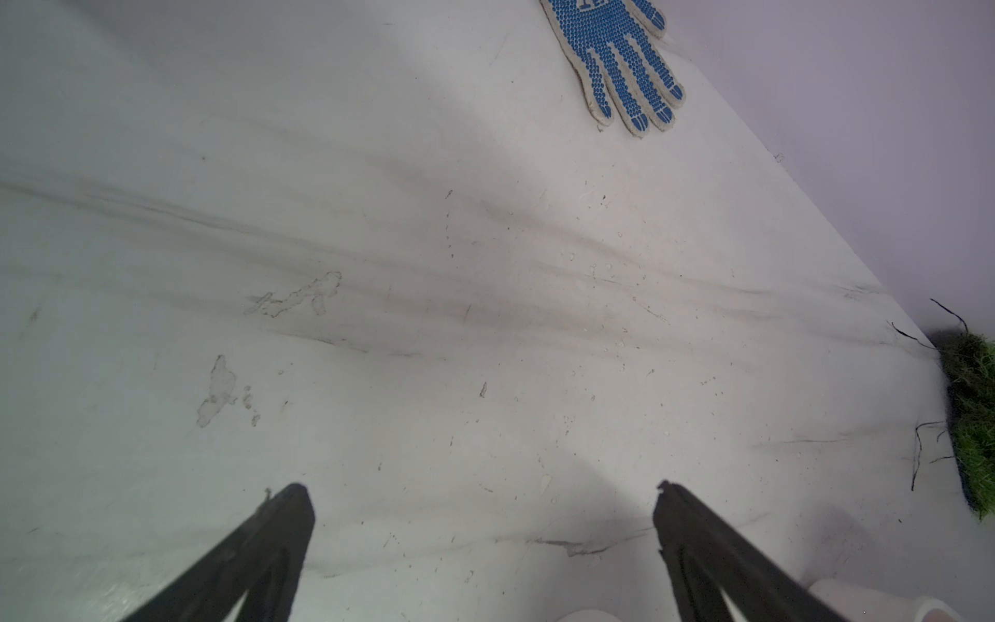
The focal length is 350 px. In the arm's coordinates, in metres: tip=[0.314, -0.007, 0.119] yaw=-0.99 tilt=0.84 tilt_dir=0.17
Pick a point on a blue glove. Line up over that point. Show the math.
Blue glove: at (606, 46)
Spot straight below the gripper: (411, 459)
Gap right in the picture: about 0.150 m
Gap up in the picture: about 0.314 m
Picture right, in the arm's axes = (cos(yaw), sin(yaw)) = (cos(-0.99), sin(-0.99)) = (0.549, -0.836)
Picture up, in the arm's axes = (-sin(yaw), cos(yaw)) = (0.836, 0.549)
Move = gap right * picture right + gap up * picture up = 0.150 * (0.549, -0.836) + 0.314 * (0.836, 0.549) = (0.345, 0.047) m
Goal = tip + move = (0.314, -0.007) + (0.345, 0.047) = (0.659, 0.040) m
Length of the move = sqrt(0.345^2 + 0.047^2) = 0.348 m
Lined up already (within 0.02 m)? 0.348 >= 0.02, so no
